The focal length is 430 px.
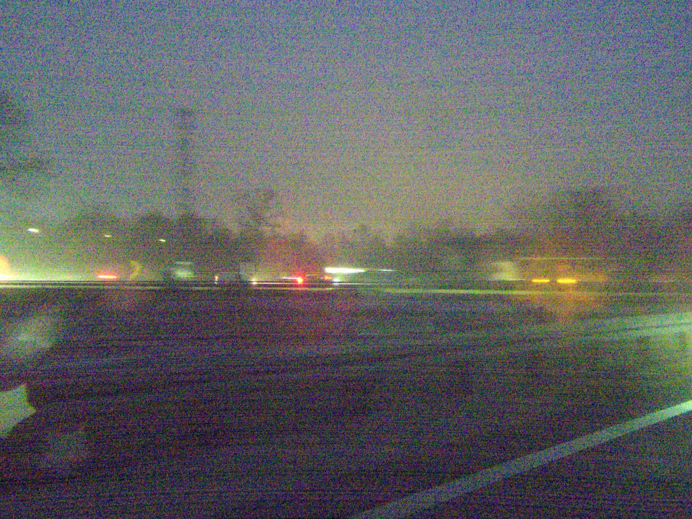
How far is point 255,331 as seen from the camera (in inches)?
348

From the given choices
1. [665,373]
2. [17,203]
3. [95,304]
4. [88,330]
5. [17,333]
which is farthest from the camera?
[17,203]

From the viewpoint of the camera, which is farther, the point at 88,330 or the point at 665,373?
the point at 88,330

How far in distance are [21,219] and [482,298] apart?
2742 centimetres

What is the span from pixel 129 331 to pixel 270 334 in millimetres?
2870

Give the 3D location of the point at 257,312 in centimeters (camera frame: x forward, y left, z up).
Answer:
(1293, 272, -157)

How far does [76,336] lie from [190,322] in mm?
2586

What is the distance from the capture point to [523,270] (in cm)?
5757

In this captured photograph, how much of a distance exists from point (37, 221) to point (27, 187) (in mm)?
2595

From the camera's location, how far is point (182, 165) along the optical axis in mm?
28402

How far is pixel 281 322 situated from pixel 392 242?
6818mm

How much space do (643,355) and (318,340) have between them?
17.5 ft

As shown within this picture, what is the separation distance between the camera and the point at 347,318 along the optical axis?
1184 centimetres

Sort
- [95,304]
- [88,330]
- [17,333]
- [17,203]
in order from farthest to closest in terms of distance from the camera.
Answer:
1. [17,203]
2. [95,304]
3. [88,330]
4. [17,333]

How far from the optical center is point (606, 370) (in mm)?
6059

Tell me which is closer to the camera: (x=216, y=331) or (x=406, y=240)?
(x=406, y=240)

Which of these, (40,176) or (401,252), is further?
(40,176)

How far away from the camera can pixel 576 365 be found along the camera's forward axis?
608 cm

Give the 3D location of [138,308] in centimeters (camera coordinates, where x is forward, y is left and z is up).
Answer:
(1346, 673, -151)

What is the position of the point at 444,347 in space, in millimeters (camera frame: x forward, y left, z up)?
(4295, -977, -839)

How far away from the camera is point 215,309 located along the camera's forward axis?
43.2 feet

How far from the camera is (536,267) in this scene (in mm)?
57186

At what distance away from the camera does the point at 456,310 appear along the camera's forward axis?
15394 mm
